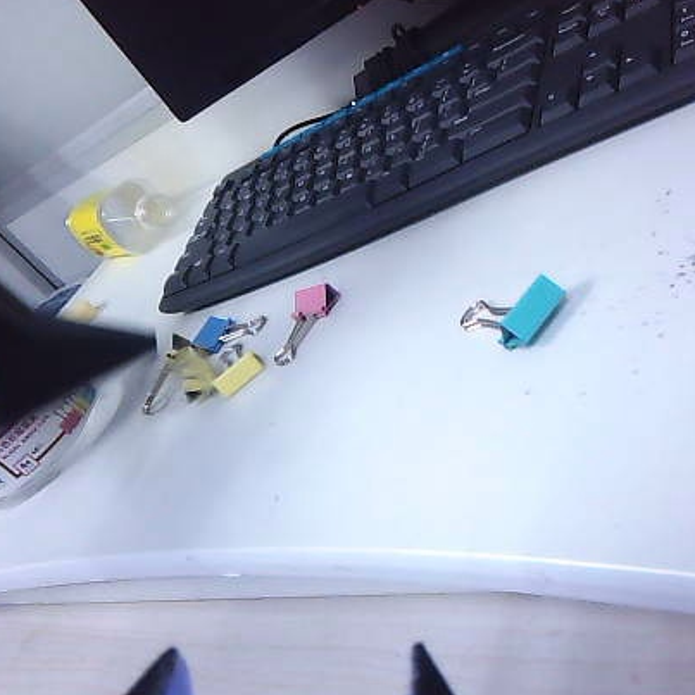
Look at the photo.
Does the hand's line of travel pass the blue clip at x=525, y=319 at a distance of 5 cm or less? No.
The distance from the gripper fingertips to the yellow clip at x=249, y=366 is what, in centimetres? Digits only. 31.7
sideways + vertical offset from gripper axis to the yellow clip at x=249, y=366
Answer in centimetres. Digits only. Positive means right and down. [-6.3, 13.8]
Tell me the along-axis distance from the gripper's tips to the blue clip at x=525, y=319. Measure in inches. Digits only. 7.2
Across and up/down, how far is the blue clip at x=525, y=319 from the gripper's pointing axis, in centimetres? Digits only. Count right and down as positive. [5.8, 5.5]
